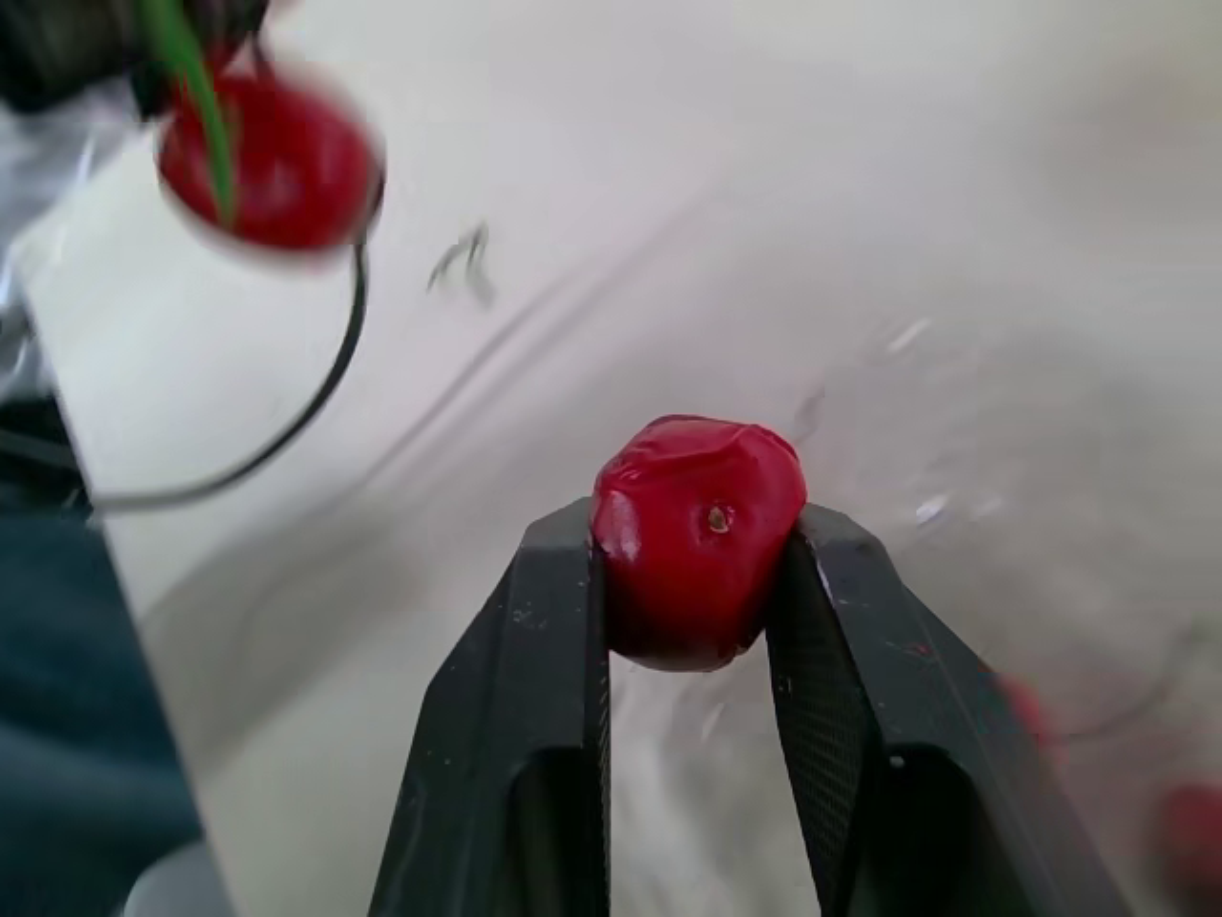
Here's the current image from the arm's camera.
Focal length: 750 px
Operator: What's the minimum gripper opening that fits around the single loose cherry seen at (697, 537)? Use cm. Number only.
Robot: 2.0
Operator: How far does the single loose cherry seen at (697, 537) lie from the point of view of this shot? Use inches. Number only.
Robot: 3.0
